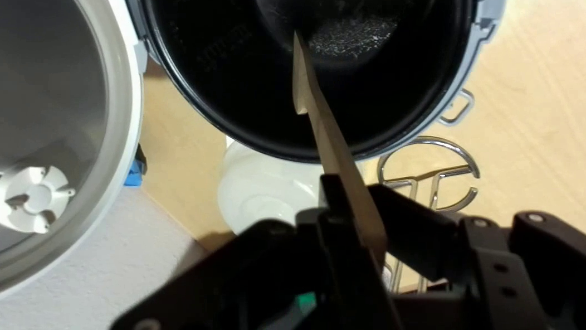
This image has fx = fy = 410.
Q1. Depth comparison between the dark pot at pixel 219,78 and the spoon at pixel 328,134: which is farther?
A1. The dark pot.

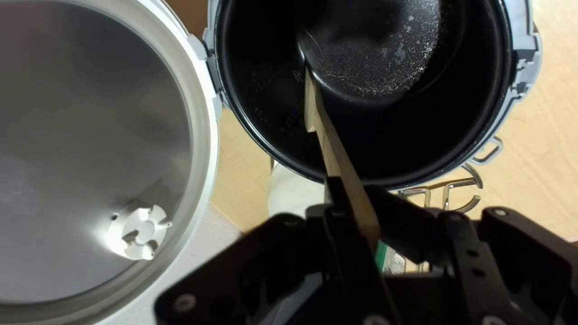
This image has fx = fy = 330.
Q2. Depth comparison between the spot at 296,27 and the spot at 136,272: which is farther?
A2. The spot at 296,27.

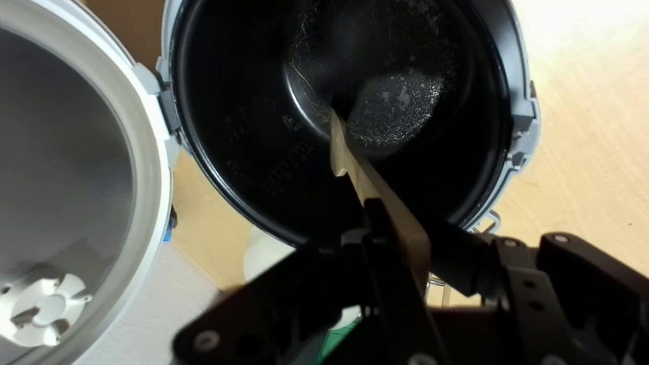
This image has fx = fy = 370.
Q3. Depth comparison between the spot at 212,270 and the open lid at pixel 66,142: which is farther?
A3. The spot at 212,270.

